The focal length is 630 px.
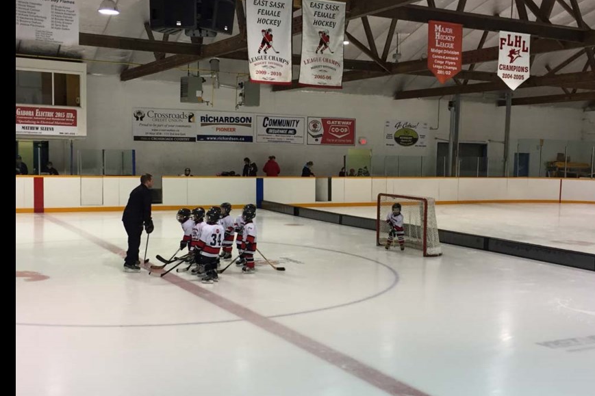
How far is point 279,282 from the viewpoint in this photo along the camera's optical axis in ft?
27.2

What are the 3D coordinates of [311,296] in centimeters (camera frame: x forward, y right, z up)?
(744, 16, -117)

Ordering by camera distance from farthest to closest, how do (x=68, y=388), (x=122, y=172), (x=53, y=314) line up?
(x=122, y=172) > (x=53, y=314) > (x=68, y=388)

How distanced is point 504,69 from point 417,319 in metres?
7.25

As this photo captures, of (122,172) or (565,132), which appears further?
(565,132)

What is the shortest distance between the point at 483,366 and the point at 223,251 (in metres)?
5.65

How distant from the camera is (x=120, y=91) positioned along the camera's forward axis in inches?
828

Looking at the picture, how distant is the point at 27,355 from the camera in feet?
16.5

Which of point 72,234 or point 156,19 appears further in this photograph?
point 72,234

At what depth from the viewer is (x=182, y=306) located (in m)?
6.81

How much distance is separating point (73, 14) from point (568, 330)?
7.65m

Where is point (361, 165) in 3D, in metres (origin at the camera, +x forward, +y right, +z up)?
(24.63, 2.49, 1.26)

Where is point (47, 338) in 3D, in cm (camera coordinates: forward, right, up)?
(552, -218, -123)

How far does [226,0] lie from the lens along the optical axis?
9361mm

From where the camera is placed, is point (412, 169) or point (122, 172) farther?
point (412, 169)

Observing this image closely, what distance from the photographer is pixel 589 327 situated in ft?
20.2

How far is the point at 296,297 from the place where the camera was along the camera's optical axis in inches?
289

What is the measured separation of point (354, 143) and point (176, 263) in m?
16.0

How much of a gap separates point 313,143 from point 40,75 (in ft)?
32.7

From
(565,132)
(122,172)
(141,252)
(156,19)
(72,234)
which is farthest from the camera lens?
(565,132)

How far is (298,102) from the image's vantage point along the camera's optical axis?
78.3 feet

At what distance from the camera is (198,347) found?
530cm

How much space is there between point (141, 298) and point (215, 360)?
2.55 m
